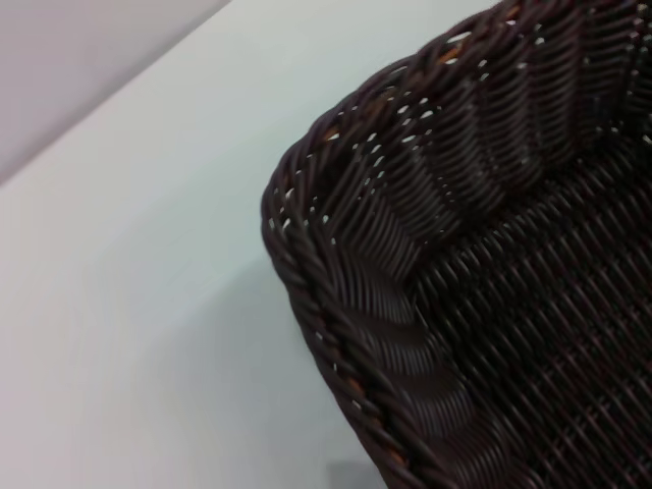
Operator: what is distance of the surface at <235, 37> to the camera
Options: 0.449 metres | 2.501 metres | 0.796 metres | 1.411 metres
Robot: 0.449 metres
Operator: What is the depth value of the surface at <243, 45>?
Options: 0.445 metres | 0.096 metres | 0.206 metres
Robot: 0.445 metres
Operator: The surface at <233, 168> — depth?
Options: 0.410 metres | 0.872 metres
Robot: 0.410 metres
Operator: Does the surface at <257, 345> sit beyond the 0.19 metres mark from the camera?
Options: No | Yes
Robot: Yes
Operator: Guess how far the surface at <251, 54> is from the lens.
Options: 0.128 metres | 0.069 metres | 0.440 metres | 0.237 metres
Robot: 0.440 metres
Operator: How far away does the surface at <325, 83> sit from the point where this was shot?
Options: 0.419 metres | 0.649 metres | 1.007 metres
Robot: 0.419 metres
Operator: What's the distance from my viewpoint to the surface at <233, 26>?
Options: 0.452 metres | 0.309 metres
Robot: 0.452 metres
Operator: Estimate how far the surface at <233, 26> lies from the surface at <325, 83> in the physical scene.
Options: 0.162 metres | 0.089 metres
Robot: 0.089 metres
